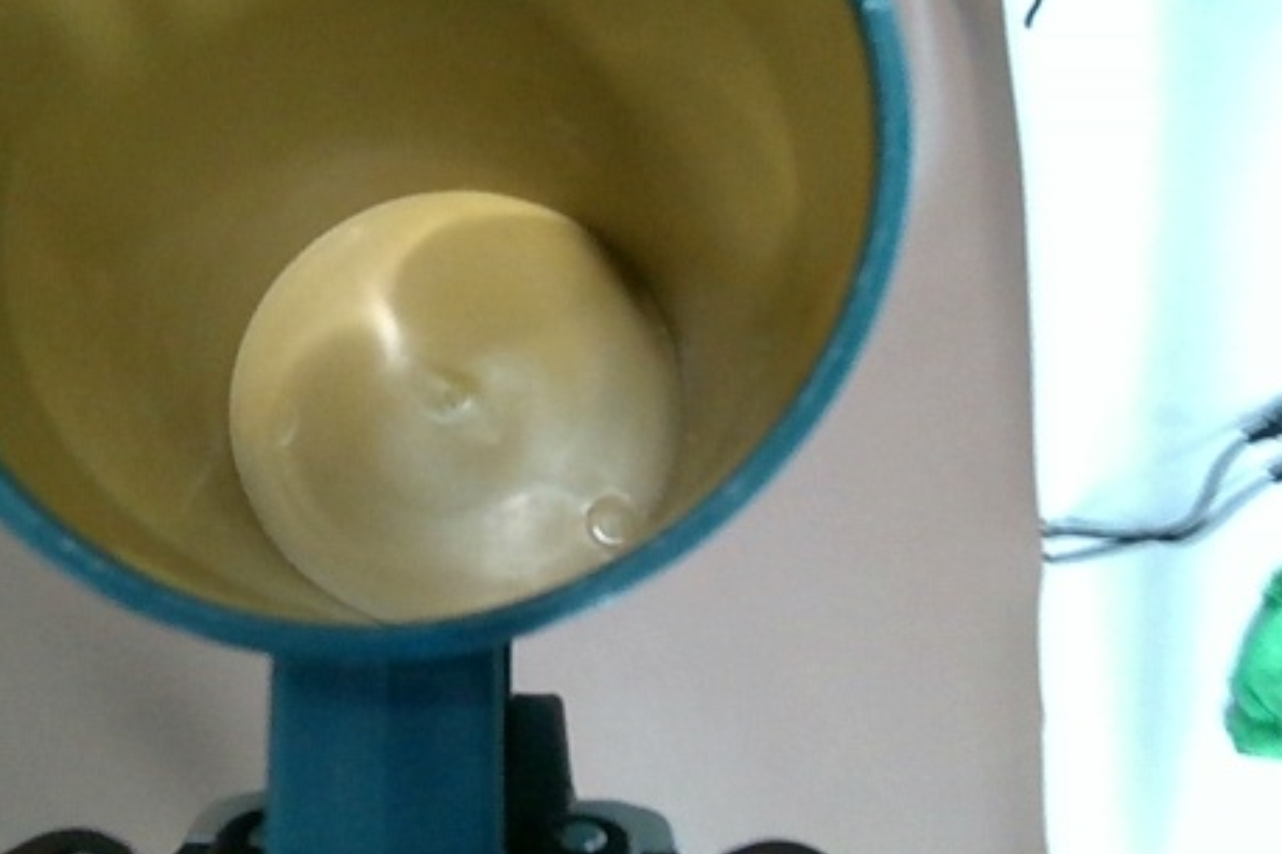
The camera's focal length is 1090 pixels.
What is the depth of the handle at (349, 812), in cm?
9.7
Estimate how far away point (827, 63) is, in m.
0.100
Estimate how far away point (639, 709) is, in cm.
77.3
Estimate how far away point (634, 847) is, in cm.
11.9
